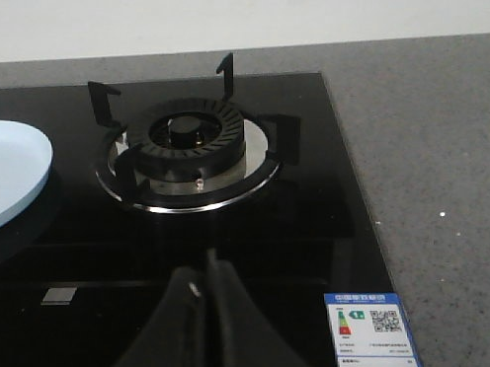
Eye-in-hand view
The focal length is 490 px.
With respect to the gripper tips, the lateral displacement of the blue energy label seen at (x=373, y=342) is 10.1 cm to the right.
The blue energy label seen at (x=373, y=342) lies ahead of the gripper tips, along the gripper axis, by 13.7 cm.
